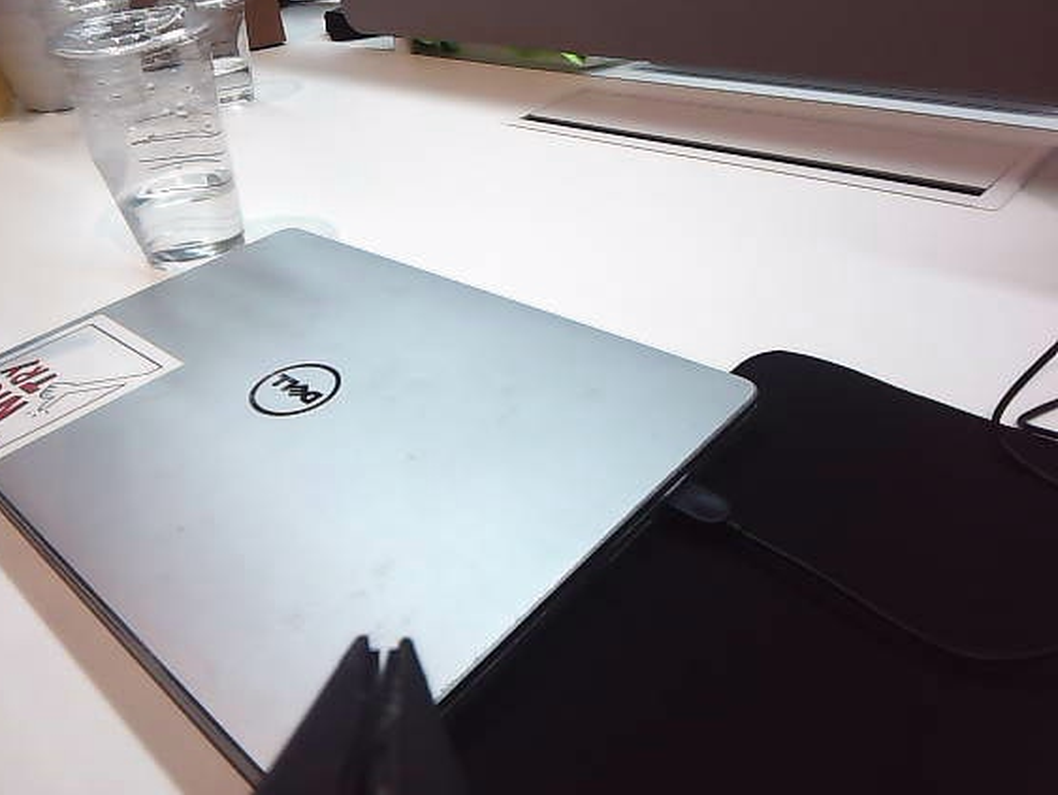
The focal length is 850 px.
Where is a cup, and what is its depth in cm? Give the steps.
Pixel: (144, 93)
Edge pixels: (90, 151), (218, 119)
Apparent span = √((218 - 90)² + (151 - 119)²) = 132 px
Real span ≈ 7.9 cm
Distance = focal length × real span / apparent span = 850 × 7.9 / 132 = 50.9 cm
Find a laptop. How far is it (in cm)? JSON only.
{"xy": [311, 445], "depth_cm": 33.8}
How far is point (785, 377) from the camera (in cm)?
36.5
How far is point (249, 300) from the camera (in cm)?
45.7
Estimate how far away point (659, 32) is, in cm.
77.3
